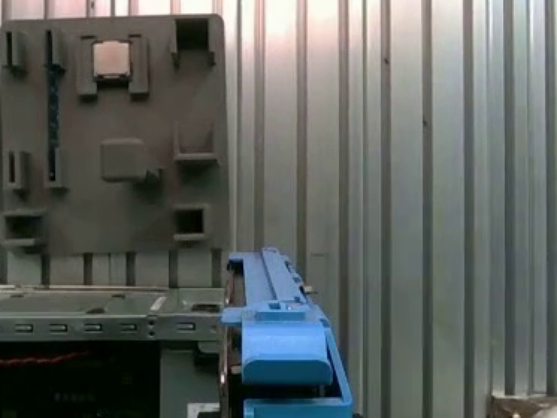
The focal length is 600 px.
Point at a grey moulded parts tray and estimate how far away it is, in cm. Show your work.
Pixel: (112, 100)
Opposite edges: (109, 19), (116, 252)
Apparent span = √((116 − 109)² + (252 − 19)²) = 233 px
Real span ≈ 21.6 cm
Depth = focal length × real span / apparent span = 600 × 21.6 / 233 = 55.6 cm
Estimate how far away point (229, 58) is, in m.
0.56
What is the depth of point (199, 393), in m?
0.39
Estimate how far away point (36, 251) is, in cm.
54.6
